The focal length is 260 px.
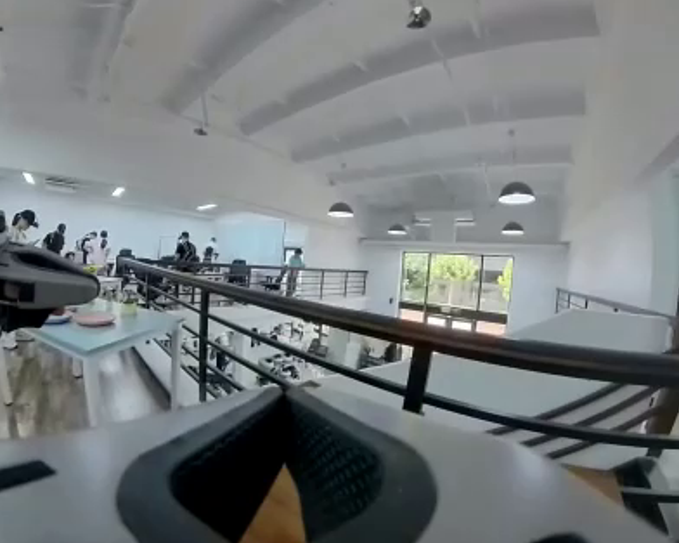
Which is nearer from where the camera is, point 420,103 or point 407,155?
point 420,103

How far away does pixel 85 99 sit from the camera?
2.338 meters

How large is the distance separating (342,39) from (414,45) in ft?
2.838

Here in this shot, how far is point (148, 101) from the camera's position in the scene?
118.39 inches

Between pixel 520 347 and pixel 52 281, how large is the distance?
3.000ft

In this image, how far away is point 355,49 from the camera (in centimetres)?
260.2

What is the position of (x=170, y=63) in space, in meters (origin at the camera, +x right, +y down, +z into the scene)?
(-2.076, -2.708, 2.351)

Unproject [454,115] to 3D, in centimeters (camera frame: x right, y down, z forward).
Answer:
(195.5, -247.9, 381.2)

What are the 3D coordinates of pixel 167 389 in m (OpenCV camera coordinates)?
(-1.313, 0.957, 1.695)

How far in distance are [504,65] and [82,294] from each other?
4192mm

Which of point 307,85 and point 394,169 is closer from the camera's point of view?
point 307,85

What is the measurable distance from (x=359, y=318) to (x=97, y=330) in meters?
1.288

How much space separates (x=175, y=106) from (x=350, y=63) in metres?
2.790

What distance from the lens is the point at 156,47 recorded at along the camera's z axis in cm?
203.0

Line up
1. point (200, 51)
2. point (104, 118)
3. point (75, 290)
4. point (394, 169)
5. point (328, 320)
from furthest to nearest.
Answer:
1. point (394, 169)
2. point (104, 118)
3. point (200, 51)
4. point (328, 320)
5. point (75, 290)

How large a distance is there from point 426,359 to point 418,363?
0.030 m

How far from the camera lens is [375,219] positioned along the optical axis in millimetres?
6798

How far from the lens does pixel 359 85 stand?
3089 millimetres

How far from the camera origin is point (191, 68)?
2.543 meters

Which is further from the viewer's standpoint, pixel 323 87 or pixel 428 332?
pixel 323 87

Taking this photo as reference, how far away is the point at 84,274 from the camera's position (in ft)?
0.608

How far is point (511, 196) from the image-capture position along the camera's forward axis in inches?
130.59

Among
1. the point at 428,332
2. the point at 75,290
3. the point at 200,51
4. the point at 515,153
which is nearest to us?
the point at 75,290
